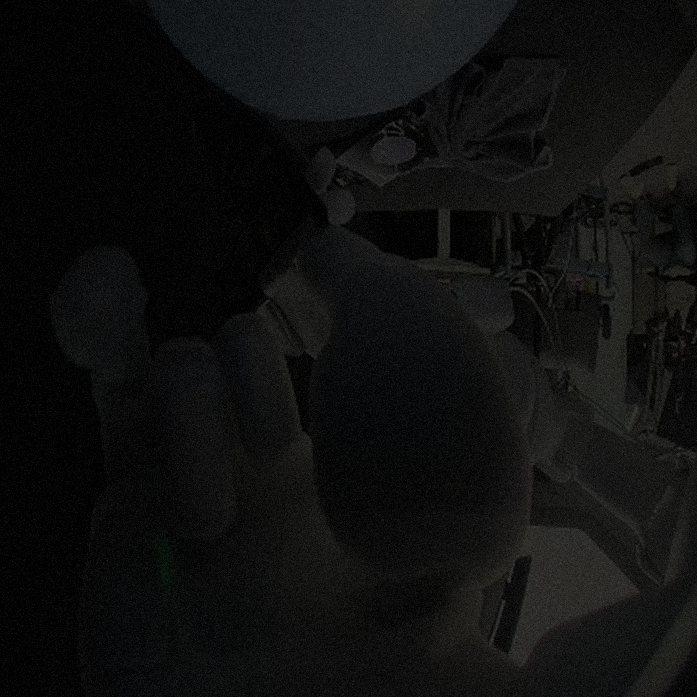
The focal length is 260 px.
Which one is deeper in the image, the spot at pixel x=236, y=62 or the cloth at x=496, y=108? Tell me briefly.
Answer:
The cloth at x=496, y=108.
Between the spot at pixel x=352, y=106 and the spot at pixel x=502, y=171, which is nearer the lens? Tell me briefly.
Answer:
It looks like the spot at pixel x=352, y=106 is nearer.
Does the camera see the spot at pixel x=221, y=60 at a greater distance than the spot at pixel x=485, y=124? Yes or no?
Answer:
no
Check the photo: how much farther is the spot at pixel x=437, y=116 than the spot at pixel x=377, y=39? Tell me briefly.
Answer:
The spot at pixel x=437, y=116 is 23.6 centimetres farther back.
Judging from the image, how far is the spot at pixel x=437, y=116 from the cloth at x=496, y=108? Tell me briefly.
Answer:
Somewhere around 8.6 centimetres.
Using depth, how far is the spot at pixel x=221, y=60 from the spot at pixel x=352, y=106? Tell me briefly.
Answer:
Looks like 5.8 centimetres.
